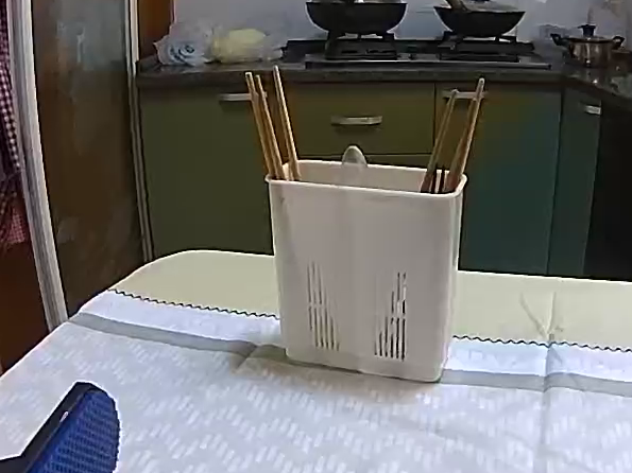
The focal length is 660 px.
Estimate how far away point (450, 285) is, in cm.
48.7
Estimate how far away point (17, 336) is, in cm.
147.7
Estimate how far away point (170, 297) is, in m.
0.65
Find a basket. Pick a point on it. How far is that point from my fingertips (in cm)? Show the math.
Where the fingertips would meet: at (382, 391), depth ≈ 12.9 cm
Basket: at (368, 255), depth ≈ 48.6 cm
Ahead = object depth - fingertip depth = 48.6 - 12.9 = 35.7 cm
Right of the fingertips ≈ -0.8 cm
Down from the fingertips ≈ -0.4 cm
Straight-line distance = √(ahead² + right² + down²) = √(35.7² + (-0.8)² + (-0.4)²) = 35.7 cm
